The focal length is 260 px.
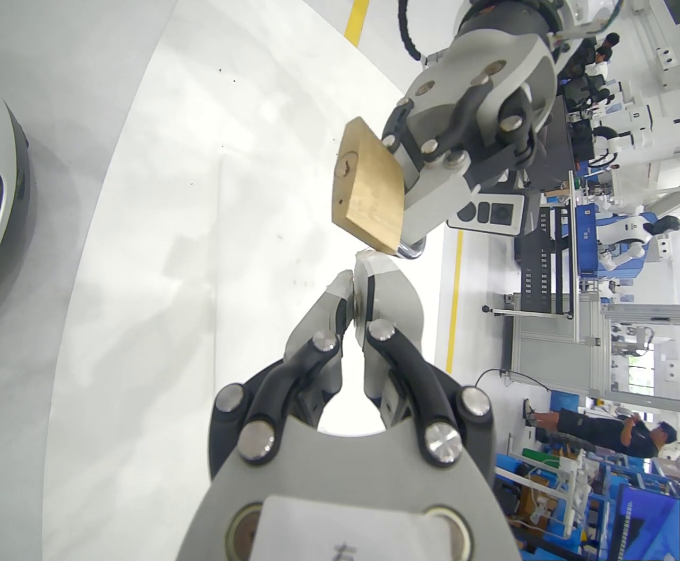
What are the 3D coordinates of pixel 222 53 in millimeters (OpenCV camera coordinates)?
(-146, -266, 294)

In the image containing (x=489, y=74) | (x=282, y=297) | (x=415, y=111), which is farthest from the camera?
(x=282, y=297)

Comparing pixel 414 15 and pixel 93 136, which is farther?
pixel 414 15

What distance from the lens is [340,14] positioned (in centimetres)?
136.7

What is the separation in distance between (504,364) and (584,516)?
1480mm

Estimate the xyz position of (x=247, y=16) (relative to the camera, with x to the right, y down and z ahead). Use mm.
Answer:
(-125, -340, 314)

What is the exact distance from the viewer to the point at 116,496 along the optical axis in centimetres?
21.5

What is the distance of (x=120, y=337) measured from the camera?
0.754ft

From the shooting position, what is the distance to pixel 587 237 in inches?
83.49

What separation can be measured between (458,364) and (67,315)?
2.41 m

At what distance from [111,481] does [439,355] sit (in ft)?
6.58

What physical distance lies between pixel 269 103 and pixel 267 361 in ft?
1.11

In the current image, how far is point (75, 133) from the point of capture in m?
0.21

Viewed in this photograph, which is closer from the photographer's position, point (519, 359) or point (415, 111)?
point (415, 111)

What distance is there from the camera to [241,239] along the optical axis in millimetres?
305

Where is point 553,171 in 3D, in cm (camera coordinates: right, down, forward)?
(330.7, -151.8, 377.5)

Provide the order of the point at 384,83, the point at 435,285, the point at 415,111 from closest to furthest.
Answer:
1. the point at 415,111
2. the point at 384,83
3. the point at 435,285

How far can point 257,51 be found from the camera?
32.3 cm

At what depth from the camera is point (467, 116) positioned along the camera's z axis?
0.10 metres

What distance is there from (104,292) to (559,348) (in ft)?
11.36

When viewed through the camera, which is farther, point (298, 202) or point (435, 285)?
point (435, 285)

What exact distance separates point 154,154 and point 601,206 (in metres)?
4.07

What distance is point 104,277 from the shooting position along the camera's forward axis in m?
0.22
